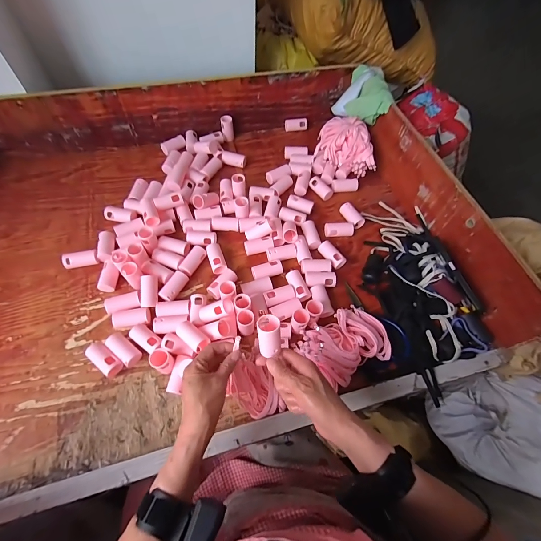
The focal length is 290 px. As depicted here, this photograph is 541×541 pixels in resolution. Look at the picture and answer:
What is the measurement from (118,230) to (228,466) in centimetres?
53.1

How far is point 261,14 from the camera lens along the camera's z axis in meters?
1.031

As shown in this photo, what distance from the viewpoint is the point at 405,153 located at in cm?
69.5

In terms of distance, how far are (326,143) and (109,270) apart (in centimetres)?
60.8

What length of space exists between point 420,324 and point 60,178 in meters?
0.923

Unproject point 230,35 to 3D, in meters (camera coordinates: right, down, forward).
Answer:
(-0.104, -0.610, 0.758)

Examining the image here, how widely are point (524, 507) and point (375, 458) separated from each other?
0.715 m

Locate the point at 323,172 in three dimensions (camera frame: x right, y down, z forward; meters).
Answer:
(0.140, -0.260, 0.777)

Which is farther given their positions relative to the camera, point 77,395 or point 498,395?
point 498,395

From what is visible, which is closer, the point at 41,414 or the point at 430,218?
the point at 41,414

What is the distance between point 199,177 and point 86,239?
0.301 metres

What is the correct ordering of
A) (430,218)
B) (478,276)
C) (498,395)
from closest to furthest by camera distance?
1. (478,276)
2. (430,218)
3. (498,395)

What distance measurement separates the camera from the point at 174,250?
0.632 m

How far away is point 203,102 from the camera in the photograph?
2.544 feet

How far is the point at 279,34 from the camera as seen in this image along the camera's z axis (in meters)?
1.000

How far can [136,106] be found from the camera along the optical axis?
0.744 m

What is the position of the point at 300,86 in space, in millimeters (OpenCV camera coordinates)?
(85, -509, 810)

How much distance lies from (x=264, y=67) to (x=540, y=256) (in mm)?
978

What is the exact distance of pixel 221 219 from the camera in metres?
0.690

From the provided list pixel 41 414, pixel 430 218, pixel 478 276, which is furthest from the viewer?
pixel 430 218

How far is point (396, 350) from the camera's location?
1.794 feet

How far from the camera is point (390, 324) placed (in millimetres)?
569

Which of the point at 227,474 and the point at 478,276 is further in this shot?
the point at 478,276
